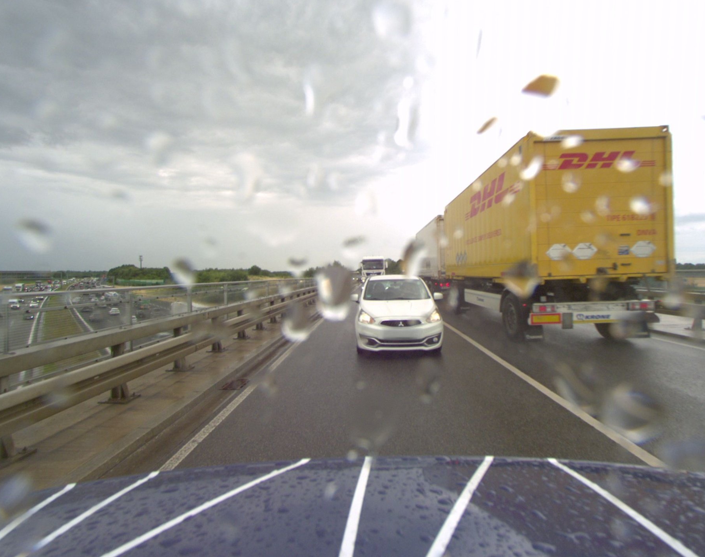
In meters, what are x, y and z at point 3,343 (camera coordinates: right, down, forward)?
(-3.73, 0.70, 4.02)

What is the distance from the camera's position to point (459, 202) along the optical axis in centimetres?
1107

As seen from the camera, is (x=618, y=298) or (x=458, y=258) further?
(x=458, y=258)

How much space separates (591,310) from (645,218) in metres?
1.29

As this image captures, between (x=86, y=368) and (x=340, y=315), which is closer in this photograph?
(x=86, y=368)

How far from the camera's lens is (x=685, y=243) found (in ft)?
13.7

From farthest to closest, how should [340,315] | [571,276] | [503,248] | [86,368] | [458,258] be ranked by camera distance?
[340,315]
[458,258]
[503,248]
[571,276]
[86,368]

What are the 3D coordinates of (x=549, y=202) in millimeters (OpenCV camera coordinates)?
(3039, -1167, 5332)

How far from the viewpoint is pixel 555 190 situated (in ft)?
17.1

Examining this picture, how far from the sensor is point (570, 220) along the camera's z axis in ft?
15.8

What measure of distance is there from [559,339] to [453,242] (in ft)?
25.8

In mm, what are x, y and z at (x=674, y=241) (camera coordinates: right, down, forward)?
(3876, -445, 4096)

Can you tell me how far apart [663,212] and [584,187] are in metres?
0.90

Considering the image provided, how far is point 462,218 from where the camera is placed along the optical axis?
10.7m

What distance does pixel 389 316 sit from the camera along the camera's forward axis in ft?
21.0

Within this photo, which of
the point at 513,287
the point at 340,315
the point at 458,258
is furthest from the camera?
the point at 340,315

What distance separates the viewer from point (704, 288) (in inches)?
161

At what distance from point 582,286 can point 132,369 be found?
18.3ft

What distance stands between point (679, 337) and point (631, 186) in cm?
213

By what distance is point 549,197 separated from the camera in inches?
213

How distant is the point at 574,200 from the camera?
4.70 meters

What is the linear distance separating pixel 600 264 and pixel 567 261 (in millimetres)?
756

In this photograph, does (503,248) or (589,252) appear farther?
(503,248)
